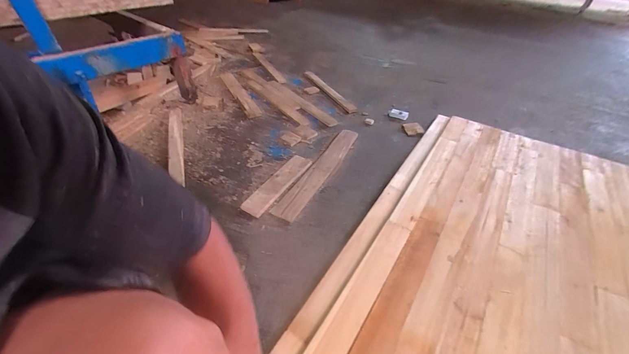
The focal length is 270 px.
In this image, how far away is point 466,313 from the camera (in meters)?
0.524

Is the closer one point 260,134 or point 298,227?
point 298,227

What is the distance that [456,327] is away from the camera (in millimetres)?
500

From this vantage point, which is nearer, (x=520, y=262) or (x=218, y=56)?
(x=520, y=262)

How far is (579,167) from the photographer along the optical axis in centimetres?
91.5

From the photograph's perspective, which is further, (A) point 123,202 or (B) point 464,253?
(B) point 464,253

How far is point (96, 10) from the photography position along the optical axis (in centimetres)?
100.9

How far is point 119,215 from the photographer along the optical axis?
23.3cm

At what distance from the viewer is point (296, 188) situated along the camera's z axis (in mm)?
800

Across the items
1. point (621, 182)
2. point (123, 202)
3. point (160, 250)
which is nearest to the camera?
point (123, 202)

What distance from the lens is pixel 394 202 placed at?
745 millimetres

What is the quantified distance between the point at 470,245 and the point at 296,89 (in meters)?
1.082

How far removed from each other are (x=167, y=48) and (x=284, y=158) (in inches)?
27.98

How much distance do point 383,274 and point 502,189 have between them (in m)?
0.504

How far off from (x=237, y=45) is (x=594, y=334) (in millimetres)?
2368

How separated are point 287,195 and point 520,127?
1107mm

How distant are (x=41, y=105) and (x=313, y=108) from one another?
1068mm

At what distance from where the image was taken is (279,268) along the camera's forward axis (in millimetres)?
615

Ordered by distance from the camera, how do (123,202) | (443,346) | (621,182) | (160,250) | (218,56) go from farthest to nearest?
1. (218,56)
2. (621,182)
3. (443,346)
4. (160,250)
5. (123,202)

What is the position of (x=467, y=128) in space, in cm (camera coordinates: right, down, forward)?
(60.3, -19.0, 106.4)

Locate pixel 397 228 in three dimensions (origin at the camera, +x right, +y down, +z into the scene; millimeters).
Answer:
(206, 129, 671)

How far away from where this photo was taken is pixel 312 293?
558mm

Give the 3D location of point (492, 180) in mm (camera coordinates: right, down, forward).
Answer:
(550, 11, 836)
